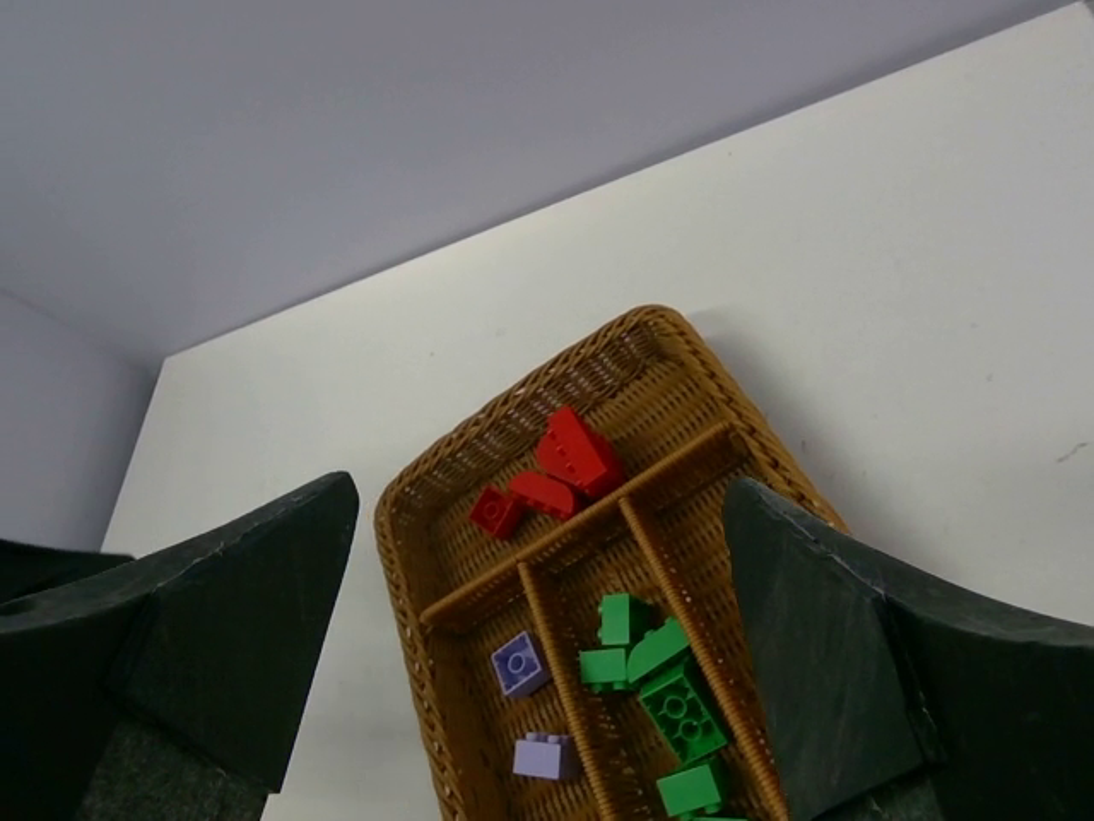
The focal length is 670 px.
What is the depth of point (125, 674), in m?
0.073
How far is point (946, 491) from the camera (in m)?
0.407
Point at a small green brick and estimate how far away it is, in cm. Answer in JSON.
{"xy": [696, 791], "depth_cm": 36.5}
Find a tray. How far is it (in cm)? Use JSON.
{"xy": [643, 377], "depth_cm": 53.3}
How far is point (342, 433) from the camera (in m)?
0.693
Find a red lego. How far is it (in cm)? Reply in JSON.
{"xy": [496, 512], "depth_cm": 52.0}
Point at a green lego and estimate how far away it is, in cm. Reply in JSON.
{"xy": [674, 696], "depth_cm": 39.2}
